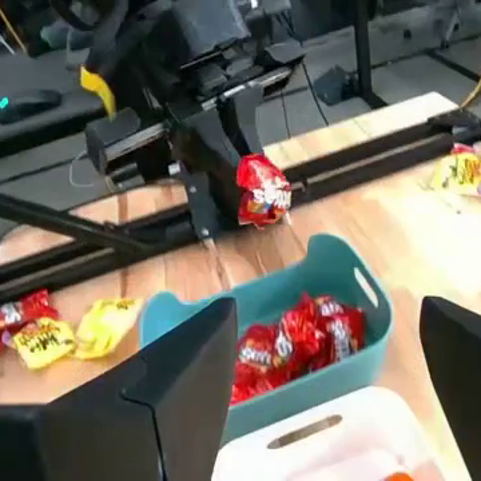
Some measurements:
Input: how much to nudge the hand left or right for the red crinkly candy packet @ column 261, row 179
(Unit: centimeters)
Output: left: 3.6
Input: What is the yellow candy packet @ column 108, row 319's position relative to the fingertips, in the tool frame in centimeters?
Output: left: 22.0, down: 19.7, forward: 32.6
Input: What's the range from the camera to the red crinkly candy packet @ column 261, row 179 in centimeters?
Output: 32.8
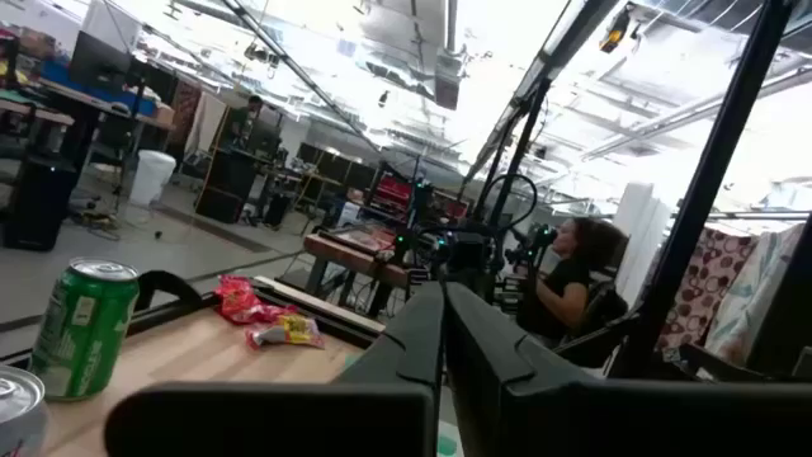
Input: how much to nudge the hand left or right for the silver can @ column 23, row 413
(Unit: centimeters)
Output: left: 19.6
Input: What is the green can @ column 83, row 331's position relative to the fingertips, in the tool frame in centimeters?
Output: left: 30.0, down: 15.1, forward: 21.1
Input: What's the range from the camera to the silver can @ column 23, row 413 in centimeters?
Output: 19.6
